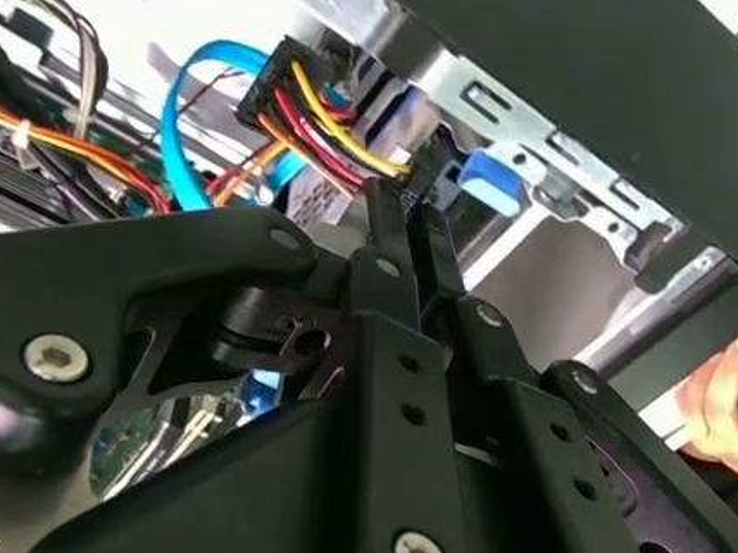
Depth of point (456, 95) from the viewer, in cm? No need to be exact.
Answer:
15 cm
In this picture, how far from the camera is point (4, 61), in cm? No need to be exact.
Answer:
21 cm
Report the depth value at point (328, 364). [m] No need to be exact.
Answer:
0.10 m
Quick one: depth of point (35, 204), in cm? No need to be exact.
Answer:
32 cm
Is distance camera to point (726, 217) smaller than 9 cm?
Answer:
no
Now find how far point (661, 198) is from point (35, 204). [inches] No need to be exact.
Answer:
11 in
